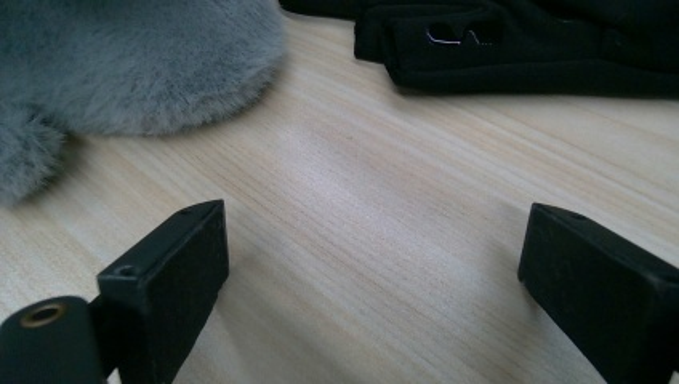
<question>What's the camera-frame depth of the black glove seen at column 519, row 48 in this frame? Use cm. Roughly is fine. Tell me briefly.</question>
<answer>Roughly 13 centimetres from the viewpoint.</answer>
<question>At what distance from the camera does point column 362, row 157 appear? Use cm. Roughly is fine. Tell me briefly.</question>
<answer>Roughly 12 centimetres.</answer>
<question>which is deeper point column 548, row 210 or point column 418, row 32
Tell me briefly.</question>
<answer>It's point column 418, row 32.</answer>
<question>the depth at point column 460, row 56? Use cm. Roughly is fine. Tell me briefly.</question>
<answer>I'd say 12 centimetres.</answer>
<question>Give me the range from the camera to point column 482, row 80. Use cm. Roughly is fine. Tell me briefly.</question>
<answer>The camera is 13 centimetres from point column 482, row 80.</answer>
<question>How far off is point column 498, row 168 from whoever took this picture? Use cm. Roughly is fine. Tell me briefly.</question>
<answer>Its depth is about 12 centimetres.</answer>
